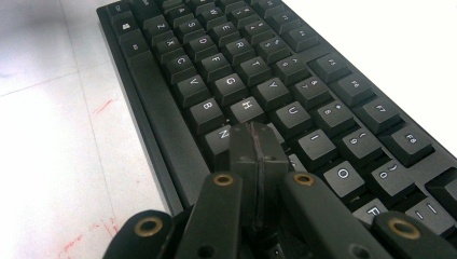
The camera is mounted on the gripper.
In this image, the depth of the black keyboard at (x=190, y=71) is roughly 0.137 metres.
